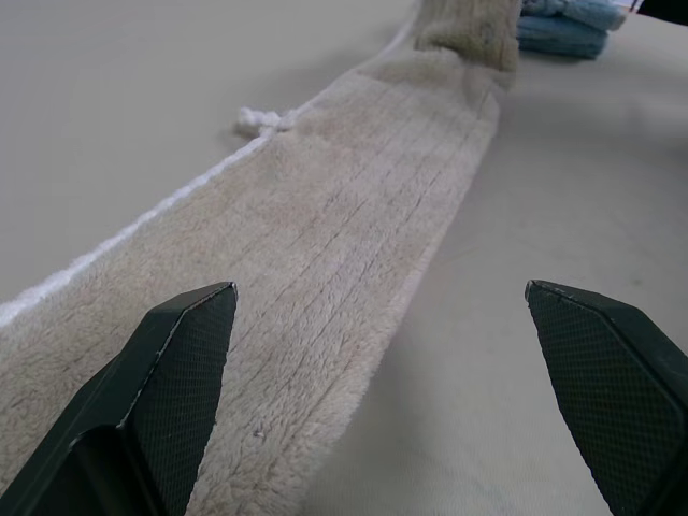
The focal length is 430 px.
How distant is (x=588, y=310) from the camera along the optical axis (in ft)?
0.255

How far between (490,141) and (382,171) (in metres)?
0.083

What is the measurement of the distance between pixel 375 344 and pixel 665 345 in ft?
0.287

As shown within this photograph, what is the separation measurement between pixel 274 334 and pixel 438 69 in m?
0.225

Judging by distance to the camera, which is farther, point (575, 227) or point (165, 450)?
point (575, 227)

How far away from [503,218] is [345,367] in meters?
0.118

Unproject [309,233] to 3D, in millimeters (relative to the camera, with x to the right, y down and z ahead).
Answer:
(-13, -10, 164)

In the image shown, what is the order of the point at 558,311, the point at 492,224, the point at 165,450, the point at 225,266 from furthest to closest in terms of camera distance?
the point at 492,224 → the point at 225,266 → the point at 558,311 → the point at 165,450

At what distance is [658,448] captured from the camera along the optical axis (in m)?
0.060

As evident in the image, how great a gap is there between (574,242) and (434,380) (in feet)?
0.367

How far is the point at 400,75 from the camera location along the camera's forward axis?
26.9 centimetres

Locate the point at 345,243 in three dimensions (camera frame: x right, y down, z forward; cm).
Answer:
(0.1, -0.6, 16.4)

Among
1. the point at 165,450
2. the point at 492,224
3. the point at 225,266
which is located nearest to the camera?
the point at 165,450

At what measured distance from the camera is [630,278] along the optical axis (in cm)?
19.2

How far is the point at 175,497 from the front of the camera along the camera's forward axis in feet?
0.222

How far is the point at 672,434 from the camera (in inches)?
2.27

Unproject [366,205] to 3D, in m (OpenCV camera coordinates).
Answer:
(0.009, -0.023, 0.183)

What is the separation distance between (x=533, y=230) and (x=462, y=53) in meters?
0.158

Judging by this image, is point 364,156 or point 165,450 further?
point 364,156

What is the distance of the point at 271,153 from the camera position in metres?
0.200

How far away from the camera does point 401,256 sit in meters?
0.170

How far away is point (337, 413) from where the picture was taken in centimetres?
12.5
